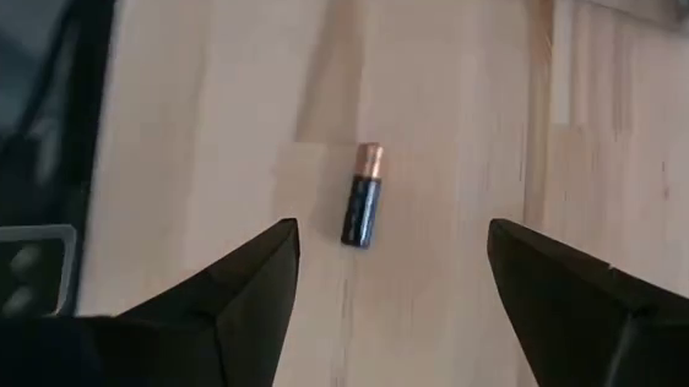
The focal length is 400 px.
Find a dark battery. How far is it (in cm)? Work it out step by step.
Pixel: (368, 179)
Edges: (354, 247), (374, 143)
Apparent size = √((374 - 354)² + (247 - 143)²) = 106 px
Actual size ≈ 5.0 cm
Distance = focal length × actual size / apparent size = 400 × 5.0 / 106 = 18.9 cm
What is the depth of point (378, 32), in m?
0.204
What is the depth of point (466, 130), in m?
0.197
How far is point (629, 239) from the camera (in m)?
0.189
